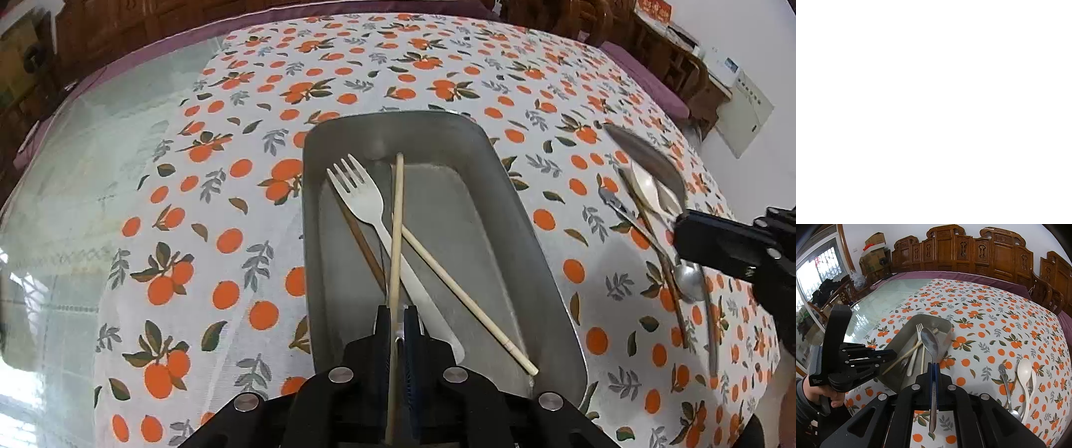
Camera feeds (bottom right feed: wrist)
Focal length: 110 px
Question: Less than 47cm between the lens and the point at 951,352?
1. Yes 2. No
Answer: 1

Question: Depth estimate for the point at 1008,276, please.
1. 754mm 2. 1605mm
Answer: 1

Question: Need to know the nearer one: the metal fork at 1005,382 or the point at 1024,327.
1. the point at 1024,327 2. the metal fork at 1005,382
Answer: 2

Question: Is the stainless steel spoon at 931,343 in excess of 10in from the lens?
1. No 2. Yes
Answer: 1

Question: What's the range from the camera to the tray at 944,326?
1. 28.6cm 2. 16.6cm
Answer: 1

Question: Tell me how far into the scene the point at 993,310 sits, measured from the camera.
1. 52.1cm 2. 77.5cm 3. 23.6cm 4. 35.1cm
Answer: 4

